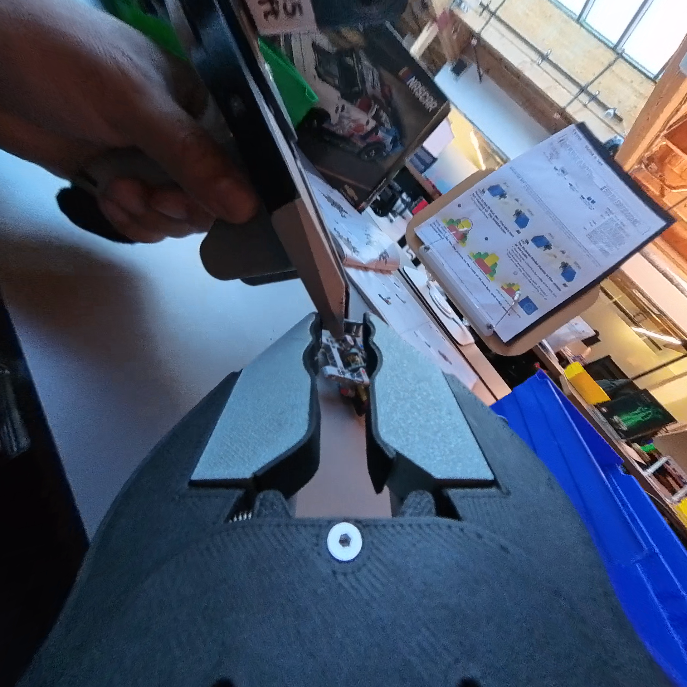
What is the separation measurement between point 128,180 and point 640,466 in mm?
2318

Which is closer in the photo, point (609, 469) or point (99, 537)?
point (99, 537)

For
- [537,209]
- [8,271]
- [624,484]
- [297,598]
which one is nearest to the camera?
[297,598]

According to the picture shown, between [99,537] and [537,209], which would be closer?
[99,537]

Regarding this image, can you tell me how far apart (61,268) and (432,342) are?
0.441 metres

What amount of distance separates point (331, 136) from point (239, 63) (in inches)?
25.13

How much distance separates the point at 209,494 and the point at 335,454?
0.493 ft

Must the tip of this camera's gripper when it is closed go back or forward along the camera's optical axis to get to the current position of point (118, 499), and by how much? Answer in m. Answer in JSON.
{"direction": "back", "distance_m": 0.093}

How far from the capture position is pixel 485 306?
0.547 meters

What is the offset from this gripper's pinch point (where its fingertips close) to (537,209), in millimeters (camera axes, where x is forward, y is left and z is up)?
(414, -382, 250)

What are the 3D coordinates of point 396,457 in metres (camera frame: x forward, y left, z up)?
(0.068, -0.013, -0.027)

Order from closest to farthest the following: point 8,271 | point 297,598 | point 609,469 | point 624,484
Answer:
point 297,598, point 8,271, point 624,484, point 609,469

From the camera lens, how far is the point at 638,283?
4.965 m

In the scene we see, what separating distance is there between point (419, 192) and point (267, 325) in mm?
2242

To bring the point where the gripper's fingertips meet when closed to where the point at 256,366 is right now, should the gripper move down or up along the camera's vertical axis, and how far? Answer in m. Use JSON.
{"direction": "down", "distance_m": 0.022}

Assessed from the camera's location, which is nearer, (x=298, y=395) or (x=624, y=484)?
(x=298, y=395)

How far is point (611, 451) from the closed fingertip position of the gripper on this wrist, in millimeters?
562

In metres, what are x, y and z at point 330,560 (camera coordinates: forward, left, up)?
(0.048, 0.002, -0.036)

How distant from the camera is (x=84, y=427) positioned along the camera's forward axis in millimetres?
119

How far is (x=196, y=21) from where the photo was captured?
9.9 centimetres

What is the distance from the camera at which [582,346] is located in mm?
3976

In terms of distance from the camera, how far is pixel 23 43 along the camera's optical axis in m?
0.098

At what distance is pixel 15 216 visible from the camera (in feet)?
0.492

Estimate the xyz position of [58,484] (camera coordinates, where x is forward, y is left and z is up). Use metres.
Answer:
(0.106, 0.105, -0.052)

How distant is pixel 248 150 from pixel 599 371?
11.839ft

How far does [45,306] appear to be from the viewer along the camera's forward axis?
136 mm

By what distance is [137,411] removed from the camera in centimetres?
13.6
